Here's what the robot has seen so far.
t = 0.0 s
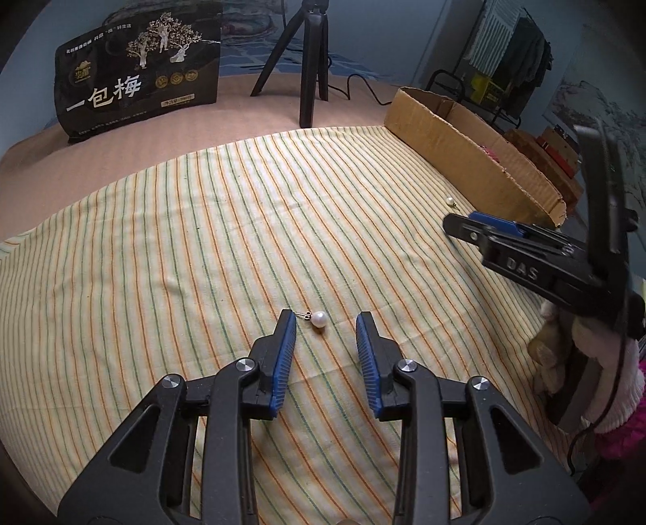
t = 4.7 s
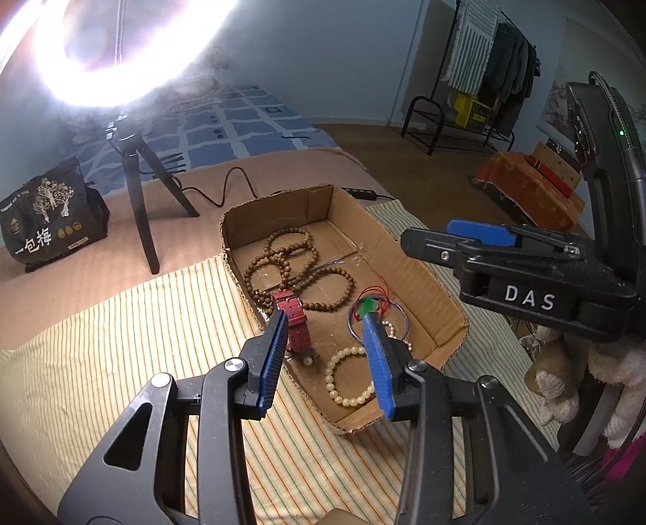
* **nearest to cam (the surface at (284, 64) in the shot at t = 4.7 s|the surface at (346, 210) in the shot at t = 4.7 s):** the surface at (346, 210) in the shot at t = 4.7 s
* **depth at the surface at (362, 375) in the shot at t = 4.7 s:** 22.5 cm
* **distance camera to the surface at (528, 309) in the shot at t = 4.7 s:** 7.0 cm
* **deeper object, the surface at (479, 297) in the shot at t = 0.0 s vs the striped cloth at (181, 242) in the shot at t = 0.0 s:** the surface at (479, 297) in the shot at t = 0.0 s
